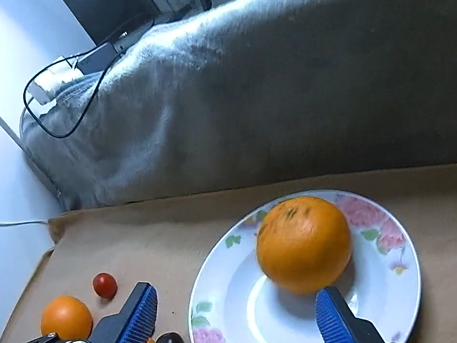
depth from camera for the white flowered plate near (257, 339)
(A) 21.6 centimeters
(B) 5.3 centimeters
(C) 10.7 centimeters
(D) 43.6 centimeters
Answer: (A)
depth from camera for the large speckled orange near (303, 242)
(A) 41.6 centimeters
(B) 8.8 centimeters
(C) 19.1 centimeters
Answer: (C)
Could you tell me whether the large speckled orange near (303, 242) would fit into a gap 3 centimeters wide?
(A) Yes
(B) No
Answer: (B)
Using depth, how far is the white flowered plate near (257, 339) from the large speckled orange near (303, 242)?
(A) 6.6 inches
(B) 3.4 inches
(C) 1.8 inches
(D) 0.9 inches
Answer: (B)
